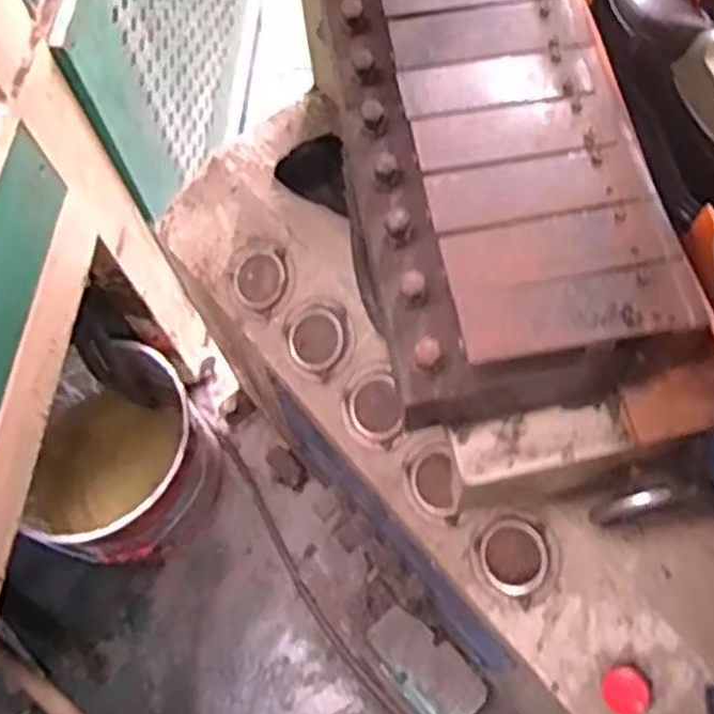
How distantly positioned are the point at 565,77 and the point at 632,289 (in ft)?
0.616

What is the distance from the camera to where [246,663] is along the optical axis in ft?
4.915

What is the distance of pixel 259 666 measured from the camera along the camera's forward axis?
149.6cm

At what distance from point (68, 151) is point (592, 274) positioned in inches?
24.79

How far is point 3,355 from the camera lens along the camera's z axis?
80.6 centimetres

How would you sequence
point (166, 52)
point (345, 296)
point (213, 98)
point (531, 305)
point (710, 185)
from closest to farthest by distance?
point (531, 305) → point (710, 185) → point (345, 296) → point (166, 52) → point (213, 98)

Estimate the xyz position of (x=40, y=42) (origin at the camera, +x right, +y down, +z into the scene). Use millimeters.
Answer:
(-327, -331, 809)

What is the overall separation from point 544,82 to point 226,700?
1.249 m

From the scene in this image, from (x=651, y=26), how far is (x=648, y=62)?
34mm

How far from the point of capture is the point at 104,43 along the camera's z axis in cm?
94.3

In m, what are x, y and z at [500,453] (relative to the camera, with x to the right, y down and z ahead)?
(0.109, 0.067, 0.599)

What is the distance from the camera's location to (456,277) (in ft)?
1.732

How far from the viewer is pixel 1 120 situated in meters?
0.749

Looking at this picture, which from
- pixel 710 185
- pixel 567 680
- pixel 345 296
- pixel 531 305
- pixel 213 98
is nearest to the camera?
pixel 531 305

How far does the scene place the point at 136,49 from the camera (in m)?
1.061

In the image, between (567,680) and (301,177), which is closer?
(567,680)

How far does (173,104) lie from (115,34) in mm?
273

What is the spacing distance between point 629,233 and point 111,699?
1.307 metres

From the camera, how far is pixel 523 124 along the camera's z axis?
0.567 metres

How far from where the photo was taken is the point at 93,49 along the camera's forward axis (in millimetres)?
911

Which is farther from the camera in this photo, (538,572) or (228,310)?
(228,310)

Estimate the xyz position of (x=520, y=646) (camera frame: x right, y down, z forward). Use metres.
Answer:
(0.161, 0.269, 0.805)

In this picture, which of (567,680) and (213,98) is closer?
(567,680)
